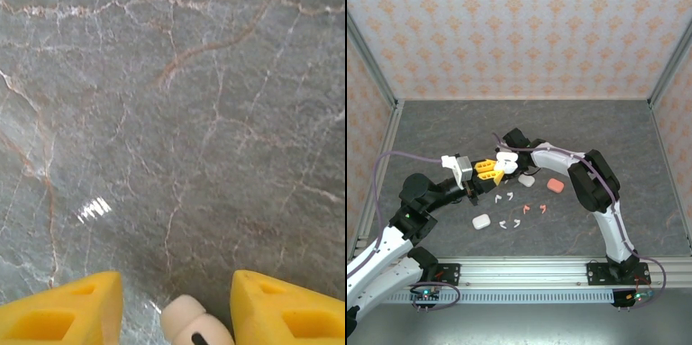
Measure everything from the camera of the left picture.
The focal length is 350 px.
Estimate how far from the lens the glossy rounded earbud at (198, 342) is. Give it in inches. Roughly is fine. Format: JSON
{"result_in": 4}
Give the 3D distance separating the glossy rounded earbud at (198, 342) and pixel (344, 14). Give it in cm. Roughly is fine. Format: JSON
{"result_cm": 9}
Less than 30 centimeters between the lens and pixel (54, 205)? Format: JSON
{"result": true}
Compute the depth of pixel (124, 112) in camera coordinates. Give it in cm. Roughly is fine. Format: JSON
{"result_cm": 10}
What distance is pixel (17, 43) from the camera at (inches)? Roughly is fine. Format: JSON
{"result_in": 5}
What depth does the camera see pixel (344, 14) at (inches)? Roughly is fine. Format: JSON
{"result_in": 3}
